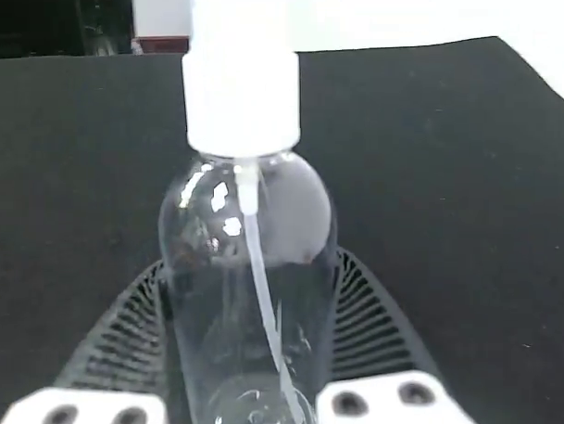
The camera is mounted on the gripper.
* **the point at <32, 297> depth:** 19 centimetres
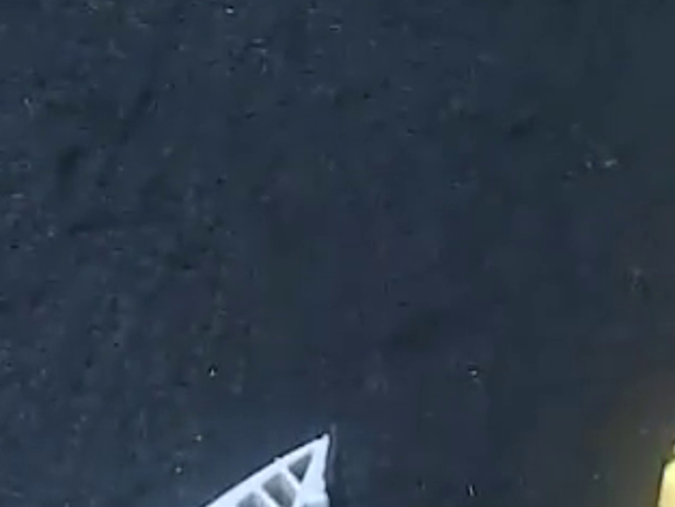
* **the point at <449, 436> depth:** 19 centimetres
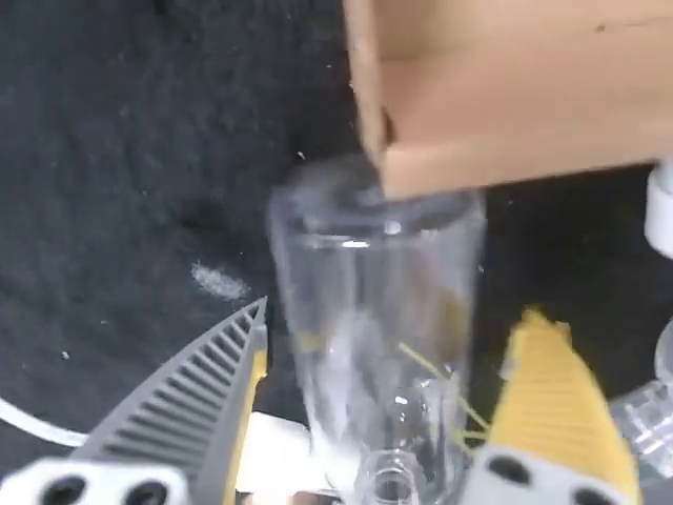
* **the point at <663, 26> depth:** 10 centimetres
